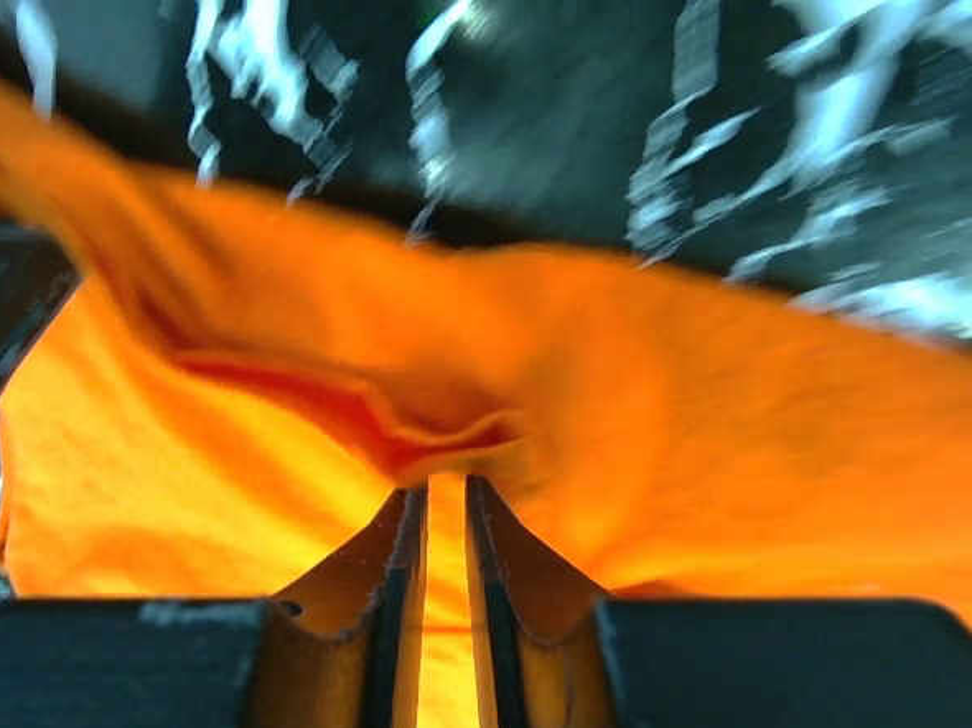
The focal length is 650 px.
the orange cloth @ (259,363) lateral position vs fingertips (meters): left 0.043
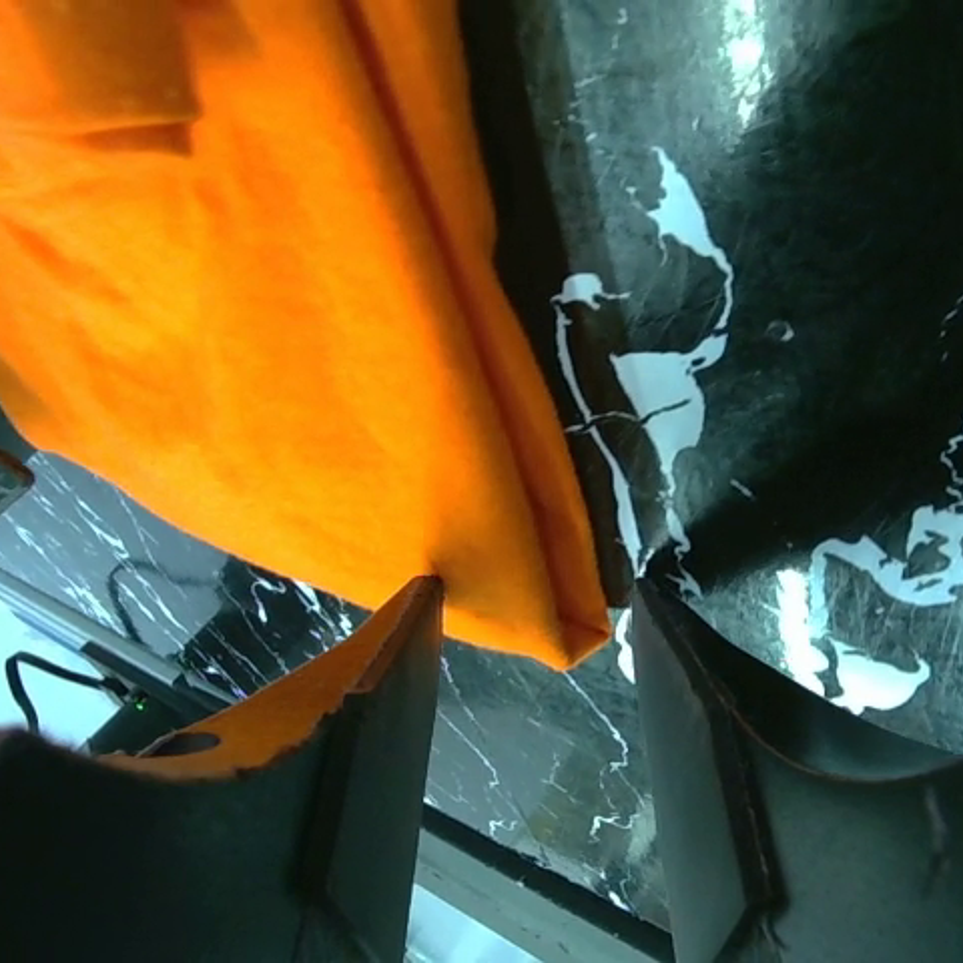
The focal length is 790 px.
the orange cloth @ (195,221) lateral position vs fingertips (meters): left 0.051
